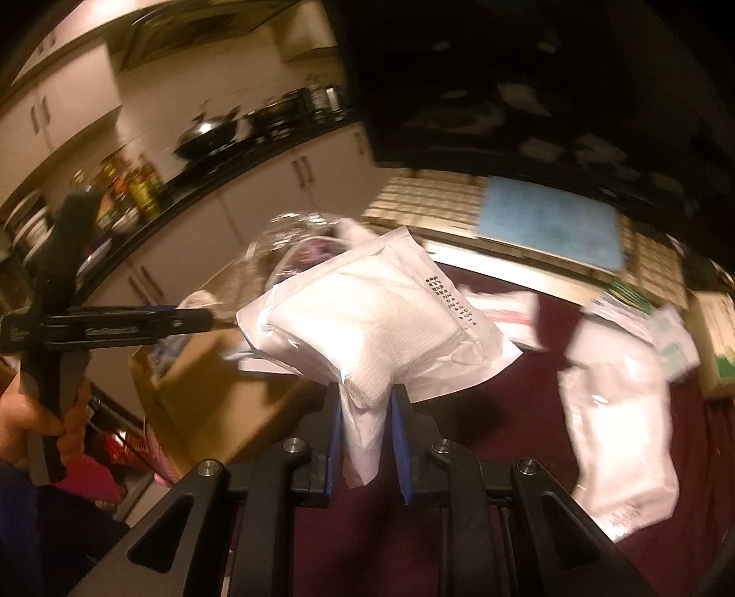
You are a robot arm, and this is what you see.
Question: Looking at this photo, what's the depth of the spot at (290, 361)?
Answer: About 12.4 cm.

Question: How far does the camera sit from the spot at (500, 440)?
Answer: Roughly 16.6 cm from the viewpoint.

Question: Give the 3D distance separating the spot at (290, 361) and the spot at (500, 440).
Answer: approx 15.0 cm

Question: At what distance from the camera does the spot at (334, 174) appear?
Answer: 123.5 cm.

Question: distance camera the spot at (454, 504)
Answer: Around 5.3 cm.

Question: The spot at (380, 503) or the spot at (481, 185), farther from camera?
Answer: The spot at (481, 185) is more distant.

